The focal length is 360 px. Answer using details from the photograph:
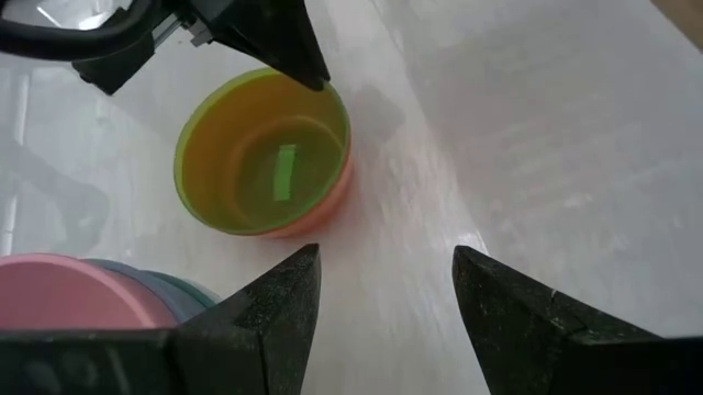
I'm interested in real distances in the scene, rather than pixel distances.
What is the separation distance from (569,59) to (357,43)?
16.7cm

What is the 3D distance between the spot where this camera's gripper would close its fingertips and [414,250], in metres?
0.124

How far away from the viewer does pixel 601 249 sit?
207 mm

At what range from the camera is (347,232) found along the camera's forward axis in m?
0.245

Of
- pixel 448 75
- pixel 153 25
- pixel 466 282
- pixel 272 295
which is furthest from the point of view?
pixel 448 75

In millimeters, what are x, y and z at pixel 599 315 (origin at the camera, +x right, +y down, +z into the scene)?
(45, 21, 64)

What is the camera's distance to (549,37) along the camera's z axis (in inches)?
10.65

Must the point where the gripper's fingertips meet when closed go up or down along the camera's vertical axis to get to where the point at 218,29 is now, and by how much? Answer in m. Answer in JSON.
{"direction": "up", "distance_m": 0.106}

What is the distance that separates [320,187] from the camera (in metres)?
0.257

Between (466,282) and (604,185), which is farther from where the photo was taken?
(604,185)

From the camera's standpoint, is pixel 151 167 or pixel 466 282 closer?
pixel 466 282

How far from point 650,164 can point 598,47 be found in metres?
0.098

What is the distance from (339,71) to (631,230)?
0.236 meters

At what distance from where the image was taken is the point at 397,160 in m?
0.258

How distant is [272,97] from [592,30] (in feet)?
0.805

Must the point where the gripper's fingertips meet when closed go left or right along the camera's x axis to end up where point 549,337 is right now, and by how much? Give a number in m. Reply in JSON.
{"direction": "right", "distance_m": 0.024}

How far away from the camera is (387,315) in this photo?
218 mm

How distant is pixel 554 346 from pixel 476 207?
177 mm

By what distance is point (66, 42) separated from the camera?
13.0cm

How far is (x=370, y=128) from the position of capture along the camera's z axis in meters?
0.273

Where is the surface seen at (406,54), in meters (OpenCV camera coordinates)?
(0.042, -0.121, 0.293)

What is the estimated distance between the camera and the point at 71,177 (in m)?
0.324

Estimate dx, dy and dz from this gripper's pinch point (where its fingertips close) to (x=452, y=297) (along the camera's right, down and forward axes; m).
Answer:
(0.047, 0.040, 0.104)

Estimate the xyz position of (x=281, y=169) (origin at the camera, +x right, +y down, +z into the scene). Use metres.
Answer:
(-0.056, -0.024, 0.270)

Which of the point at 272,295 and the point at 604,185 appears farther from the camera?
the point at 604,185

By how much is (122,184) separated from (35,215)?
0.090 m

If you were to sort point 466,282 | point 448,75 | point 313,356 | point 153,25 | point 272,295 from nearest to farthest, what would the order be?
point 272,295 → point 466,282 → point 153,25 → point 313,356 → point 448,75
